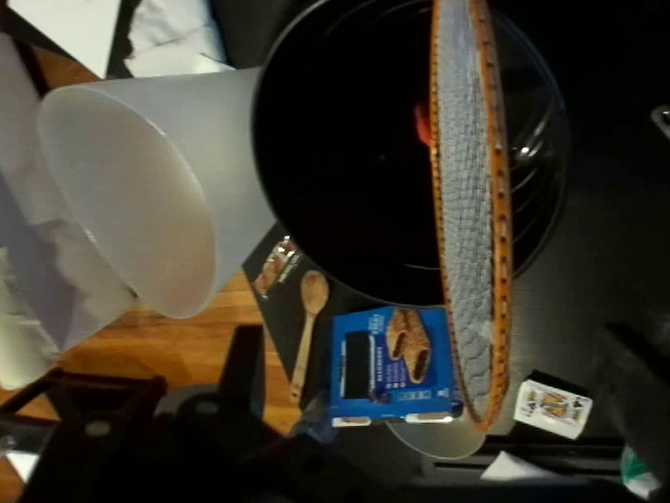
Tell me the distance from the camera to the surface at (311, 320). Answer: 1.025 meters
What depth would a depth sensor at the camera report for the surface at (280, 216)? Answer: 0.579 meters
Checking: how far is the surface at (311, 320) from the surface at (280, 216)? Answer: 0.470 meters
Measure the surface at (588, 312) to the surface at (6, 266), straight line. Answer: 1.807 meters
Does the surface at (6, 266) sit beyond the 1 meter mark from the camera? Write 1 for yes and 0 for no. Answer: 1
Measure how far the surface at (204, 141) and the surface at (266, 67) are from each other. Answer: 0.124 meters
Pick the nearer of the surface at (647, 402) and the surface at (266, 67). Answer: The surface at (647, 402)
